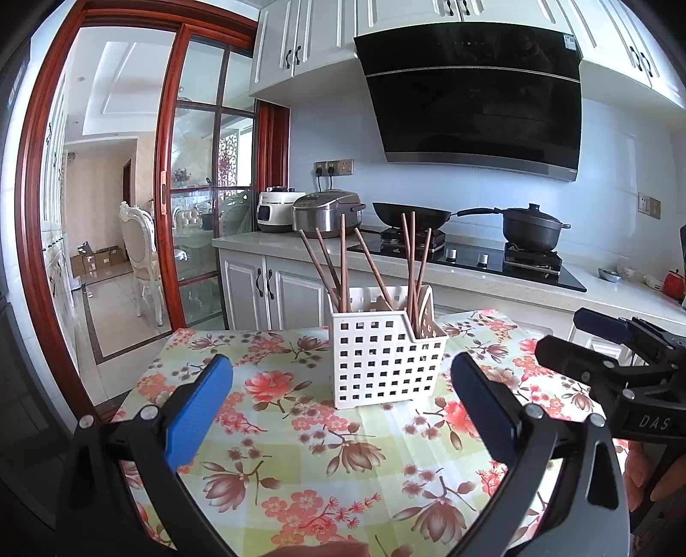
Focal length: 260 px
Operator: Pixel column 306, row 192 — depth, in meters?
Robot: 1.581 meters or so.
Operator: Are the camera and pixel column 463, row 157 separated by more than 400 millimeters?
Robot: Yes
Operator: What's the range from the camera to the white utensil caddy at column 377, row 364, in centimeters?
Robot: About 31.1 centimeters.
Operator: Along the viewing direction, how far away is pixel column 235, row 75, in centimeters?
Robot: 117.9 centimeters.
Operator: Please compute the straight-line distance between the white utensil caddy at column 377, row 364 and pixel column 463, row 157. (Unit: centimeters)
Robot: I get 103.5 centimeters.
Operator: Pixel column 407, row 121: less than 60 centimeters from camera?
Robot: No
